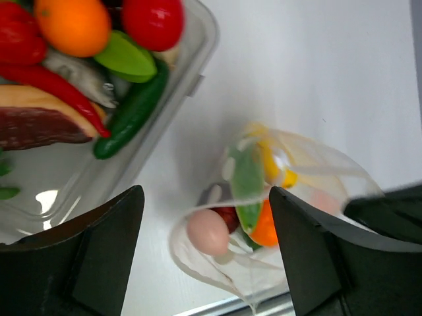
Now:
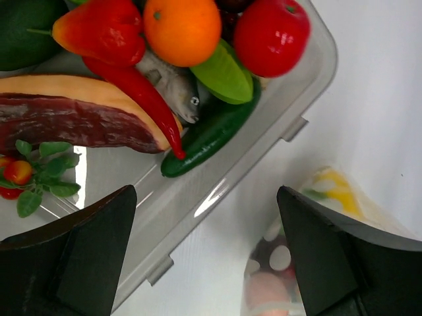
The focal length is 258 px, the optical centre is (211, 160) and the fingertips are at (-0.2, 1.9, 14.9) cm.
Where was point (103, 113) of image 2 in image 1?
[26, 114]
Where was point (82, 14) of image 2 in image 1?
out of view
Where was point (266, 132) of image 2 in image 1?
[173, 96]
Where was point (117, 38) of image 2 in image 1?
[9, 35]
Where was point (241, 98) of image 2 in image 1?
[146, 74]
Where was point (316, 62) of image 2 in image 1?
[201, 30]
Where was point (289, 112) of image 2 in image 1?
[190, 74]
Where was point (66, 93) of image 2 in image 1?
out of view
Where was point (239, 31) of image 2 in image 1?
[124, 18]
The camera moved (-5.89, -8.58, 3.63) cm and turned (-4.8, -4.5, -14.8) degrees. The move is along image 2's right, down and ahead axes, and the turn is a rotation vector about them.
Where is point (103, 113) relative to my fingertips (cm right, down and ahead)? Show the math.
Same point in image 1: (26, 114)
Lens distortion: small
Without the rotation = (26, 114) rotated by (4.8, 4.5, 14.8) degrees = (71, 52)
Shift in y = 52 - 113 = -61 px
Pixels from centre = 52 - 160 = -108 px
Depth = (focal length · move down - pixels from centre · move ahead) / shift = (258 · (-8.58) - (-108) · 3.63) / (-61) = (-2213.64 - (-392.04)) / (-61) = -1821.6 / (-61) = 29.9 cm
Right of the camera = (x - centre x) · depth / focal length = (103 - 211) · 29.9 / 258 = -12.5 cm
Down from the camera = (y - centre y) · depth / focal length = (113 - 160) · 29.9 / 258 = -5.4 cm
From the fingertips = (right, down, depth) - fingertips = (-12.5, -5.4, 29.9) - (-0.2, 1.9, 14.9) = (-12.3, -7.3, 15.0) cm
Between the fingers? no
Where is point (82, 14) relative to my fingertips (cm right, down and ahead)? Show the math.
Same point in image 1: out of view, so can't triangulate
Depth ≈ 21.6 cm
Right of the camera ≈ -11.0 cm
Down from the camera ≈ -12.5 cm
From the fingertips = (right, down, depth) - fingertips = (-11.0, -12.5, 21.6) - (-0.2, 1.9, 14.9) = (-10.8, -14.4, 6.7) cm
Between the fingers? no
